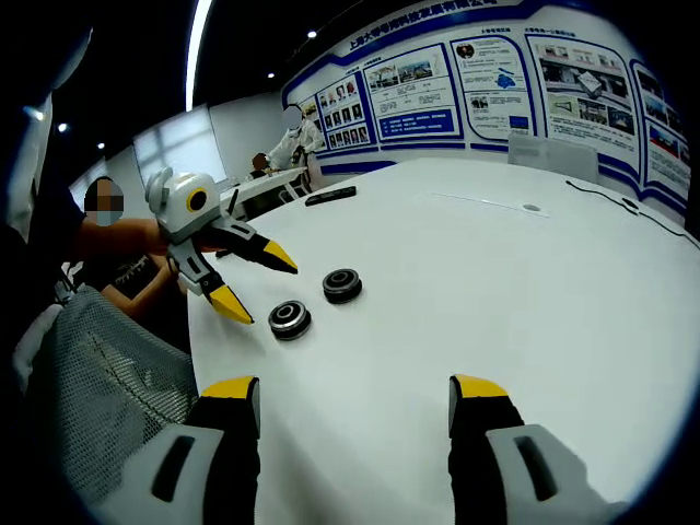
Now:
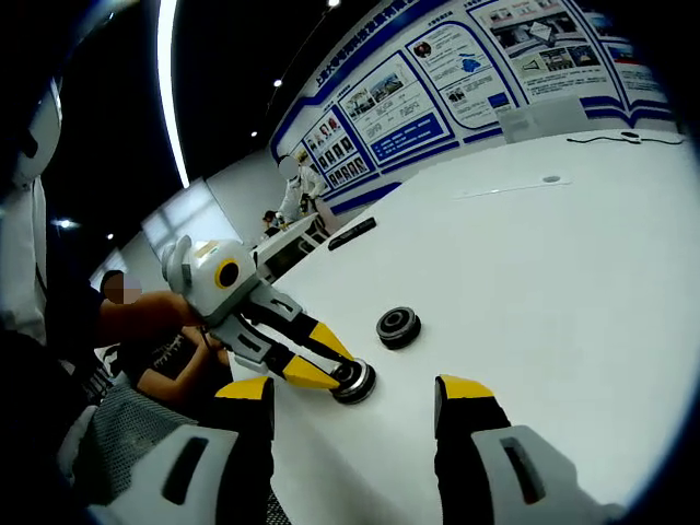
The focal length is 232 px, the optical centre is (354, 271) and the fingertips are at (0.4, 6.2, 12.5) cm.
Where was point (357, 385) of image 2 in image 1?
[291, 324]
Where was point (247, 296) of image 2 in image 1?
[209, 224]
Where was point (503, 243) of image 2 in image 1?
[460, 245]
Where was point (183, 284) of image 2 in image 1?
[159, 205]
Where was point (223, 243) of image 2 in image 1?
[200, 175]
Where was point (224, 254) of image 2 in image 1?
[198, 183]
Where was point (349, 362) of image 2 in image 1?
[291, 302]
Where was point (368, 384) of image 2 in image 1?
[301, 326]
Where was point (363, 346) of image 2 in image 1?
[306, 292]
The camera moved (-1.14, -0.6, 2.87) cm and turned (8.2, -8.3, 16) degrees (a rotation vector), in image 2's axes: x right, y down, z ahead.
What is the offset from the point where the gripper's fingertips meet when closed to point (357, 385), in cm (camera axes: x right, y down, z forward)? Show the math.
Same point in image 1: (291, 324)
Lens distortion: too large to triangulate
Estimated depth ≈ 17.6 cm
Right of the camera ≈ 0.2 cm
Down from the camera ≈ 9.5 cm
Offset = (right, down, depth) - fingertips = (0.2, 9.5, 17.6) - (0.4, 6.2, 12.5) = (-0.2, 3.3, 5.1) cm
Would closing now pinch that exact spot? no
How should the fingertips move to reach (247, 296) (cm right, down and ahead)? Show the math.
Same point in image 1: (209, 224)
Lens distortion: too large to triangulate
Estimated depth ≈ 21.7 cm
Right of the camera ≈ -10.8 cm
Down from the camera ≈ 2.6 cm
Offset = (right, down, depth) - fingertips = (-10.8, 2.6, 21.7) - (0.4, 6.2, 12.5) = (-11.2, -3.6, 9.2) cm
Would closing now pinch that exact spot? no
